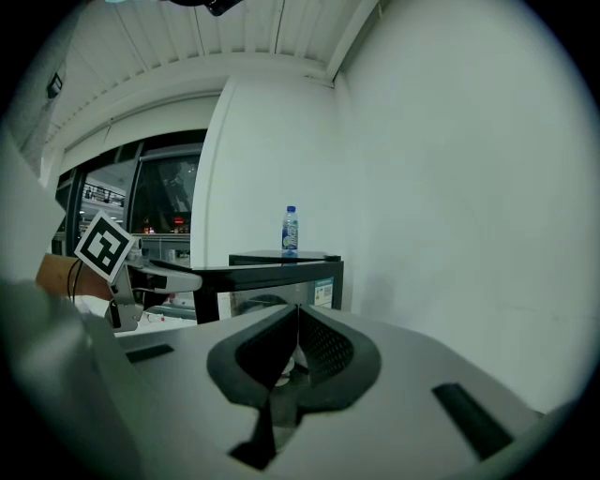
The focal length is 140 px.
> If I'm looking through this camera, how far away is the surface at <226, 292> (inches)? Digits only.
8.8
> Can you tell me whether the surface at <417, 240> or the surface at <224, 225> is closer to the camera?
surface at <417, 240>
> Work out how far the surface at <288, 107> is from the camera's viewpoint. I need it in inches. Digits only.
35.1
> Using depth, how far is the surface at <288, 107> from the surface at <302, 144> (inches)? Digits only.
15.6
